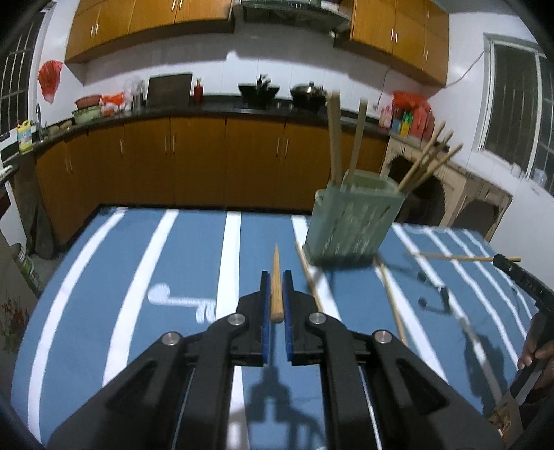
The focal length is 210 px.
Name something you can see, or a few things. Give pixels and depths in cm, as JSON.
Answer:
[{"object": "desk", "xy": [138, 249], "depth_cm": 30.3}, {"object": "holder", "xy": [353, 225], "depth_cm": 29.5}]

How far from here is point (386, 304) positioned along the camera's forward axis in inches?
11.06

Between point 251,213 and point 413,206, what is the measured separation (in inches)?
46.05

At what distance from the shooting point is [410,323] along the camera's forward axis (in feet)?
0.820

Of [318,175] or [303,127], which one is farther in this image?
[318,175]

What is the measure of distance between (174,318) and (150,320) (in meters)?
0.033

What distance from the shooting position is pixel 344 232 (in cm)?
30.2

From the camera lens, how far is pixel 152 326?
0.670 feet

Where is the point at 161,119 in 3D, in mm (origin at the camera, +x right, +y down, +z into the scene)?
(-755, -698, 1117)

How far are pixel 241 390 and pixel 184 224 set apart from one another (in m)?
0.307

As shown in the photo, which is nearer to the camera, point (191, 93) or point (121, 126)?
point (121, 126)

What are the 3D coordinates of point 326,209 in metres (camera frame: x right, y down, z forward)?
(0.066, -0.021, 0.277)

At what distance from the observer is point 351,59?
1.436 metres

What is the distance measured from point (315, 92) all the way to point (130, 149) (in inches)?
55.13

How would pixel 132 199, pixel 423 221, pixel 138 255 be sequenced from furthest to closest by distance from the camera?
pixel 132 199
pixel 423 221
pixel 138 255

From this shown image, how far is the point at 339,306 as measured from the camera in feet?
0.898

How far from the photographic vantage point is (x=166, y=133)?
1.178m

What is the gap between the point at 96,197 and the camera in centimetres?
130.2
